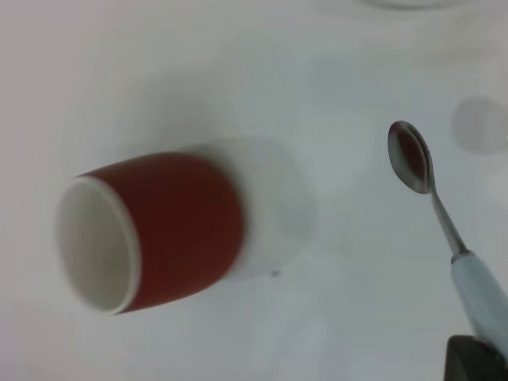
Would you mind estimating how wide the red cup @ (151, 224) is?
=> Roughly 113 mm
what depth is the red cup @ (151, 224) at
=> Roughly 302 mm
